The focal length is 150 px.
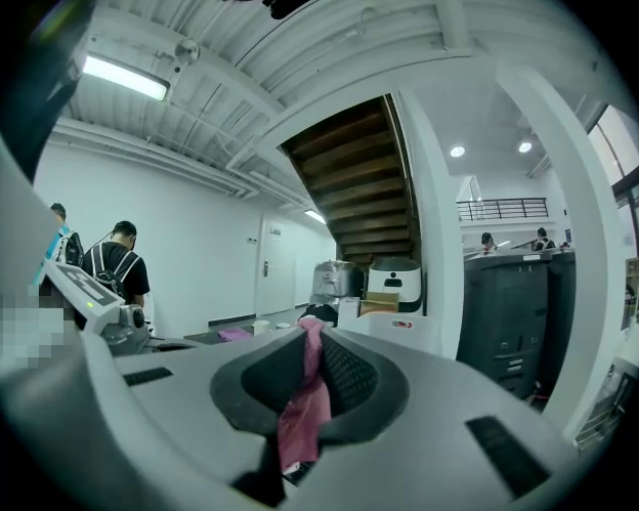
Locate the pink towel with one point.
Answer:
[301, 415]

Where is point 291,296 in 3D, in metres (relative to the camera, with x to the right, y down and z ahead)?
(-0.664, 0.972, 3.570)

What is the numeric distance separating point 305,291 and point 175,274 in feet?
9.592

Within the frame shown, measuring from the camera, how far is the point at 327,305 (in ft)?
5.143

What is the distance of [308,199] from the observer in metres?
2.944

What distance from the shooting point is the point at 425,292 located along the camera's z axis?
4.989 ft

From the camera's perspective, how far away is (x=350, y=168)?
171.2 cm

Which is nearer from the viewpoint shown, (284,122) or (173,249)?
(284,122)

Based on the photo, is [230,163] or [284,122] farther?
[230,163]

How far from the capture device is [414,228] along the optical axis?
2.066 m

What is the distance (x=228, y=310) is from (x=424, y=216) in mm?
3083

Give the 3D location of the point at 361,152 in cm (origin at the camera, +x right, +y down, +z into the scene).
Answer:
(46.7, -112.0, 146.3)

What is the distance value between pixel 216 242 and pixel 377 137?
8.557 ft

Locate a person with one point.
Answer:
(120,263)

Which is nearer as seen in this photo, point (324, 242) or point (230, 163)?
point (230, 163)

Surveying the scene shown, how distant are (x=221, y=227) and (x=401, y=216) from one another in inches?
108.60

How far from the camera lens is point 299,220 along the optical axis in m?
3.928

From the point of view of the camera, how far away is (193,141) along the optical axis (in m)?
1.412

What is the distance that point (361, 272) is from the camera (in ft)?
6.898
